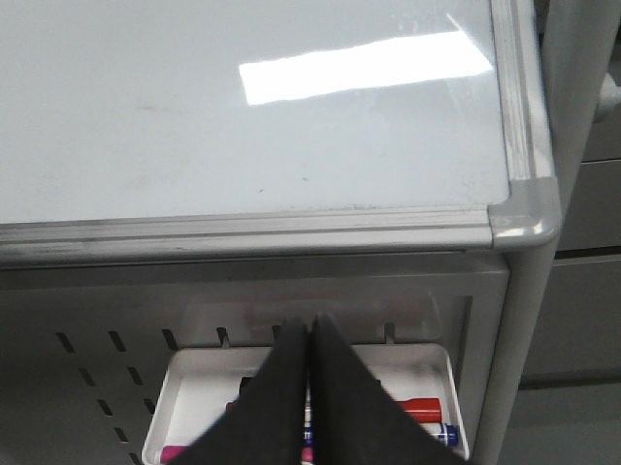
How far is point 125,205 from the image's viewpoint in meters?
0.245

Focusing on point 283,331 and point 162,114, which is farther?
point 162,114

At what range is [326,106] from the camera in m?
0.246

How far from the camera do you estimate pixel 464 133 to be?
0.241 meters

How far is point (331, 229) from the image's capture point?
230 mm

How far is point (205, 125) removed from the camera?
0.816 feet

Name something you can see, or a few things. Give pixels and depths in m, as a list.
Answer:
- matt grey plastic corner cap (525, 210): 0.229 m
- marker tray (194, 387): 0.347 m

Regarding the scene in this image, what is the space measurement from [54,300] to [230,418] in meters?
0.316

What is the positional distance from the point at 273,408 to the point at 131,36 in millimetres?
243

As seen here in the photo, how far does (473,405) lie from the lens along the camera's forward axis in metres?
0.390

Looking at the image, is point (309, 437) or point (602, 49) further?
point (602, 49)

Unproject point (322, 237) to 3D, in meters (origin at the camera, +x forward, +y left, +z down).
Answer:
(0.229, -0.004, 0.007)

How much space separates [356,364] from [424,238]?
144 mm

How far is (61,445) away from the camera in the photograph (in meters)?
0.464

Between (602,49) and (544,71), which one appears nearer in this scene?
(602,49)

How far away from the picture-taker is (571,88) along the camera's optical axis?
0.225 meters

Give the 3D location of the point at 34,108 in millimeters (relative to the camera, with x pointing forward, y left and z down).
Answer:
(256, 149, -61)

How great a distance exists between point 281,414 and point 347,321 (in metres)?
0.278
